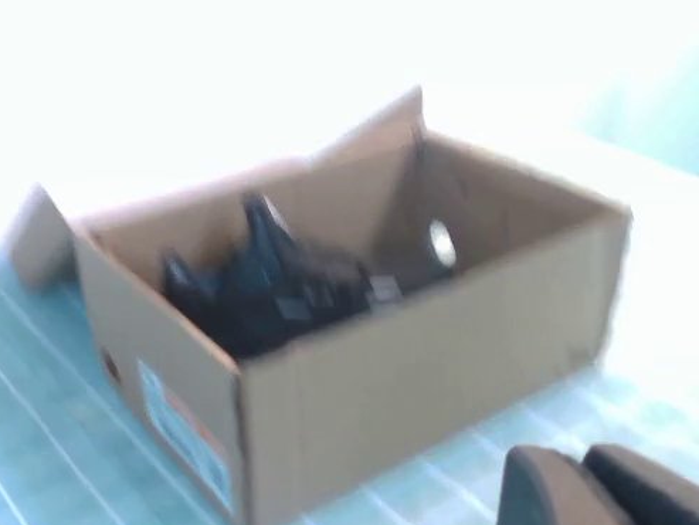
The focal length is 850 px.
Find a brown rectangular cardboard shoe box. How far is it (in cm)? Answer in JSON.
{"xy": [278, 432], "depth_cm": 48.4}
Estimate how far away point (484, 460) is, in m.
0.568
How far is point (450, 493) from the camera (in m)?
0.545
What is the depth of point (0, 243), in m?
0.770
